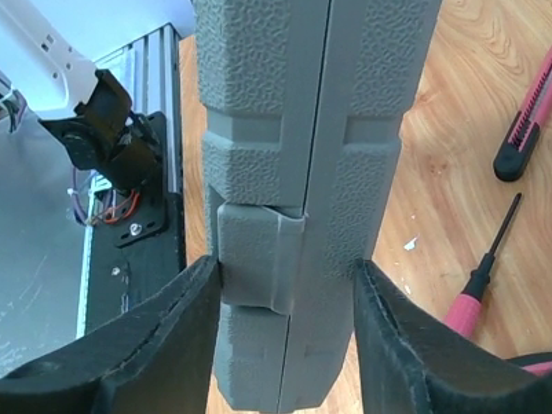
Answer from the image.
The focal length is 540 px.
Q1. the depth at the point at (372, 405)? Roughly is fine.
A1. About 11 cm.

Q2. Is the point at (197, 223) or the point at (249, 279) the nearer one?
A2. The point at (249, 279).

Q3. Need the closer of the point at (384, 410) and the point at (262, 288) to the camera.
A3. The point at (384, 410).

Q4. If you measured straight from the point at (197, 223) to the point at (406, 328) with a ruler, what would you get? Roughly is fine.
A4. About 52 cm.

Q5. depth from camera for the point at (406, 328)
Roughly is fine.
A5. About 9 cm.

Q6. Any idea how far the point at (108, 336) is from the point at (249, 279)? Roughly is fine.
A6. About 6 cm.

Q7. What's the length of the vector from the point at (384, 410) to the point at (262, 288)? Roughly is fine.
A7. About 6 cm.

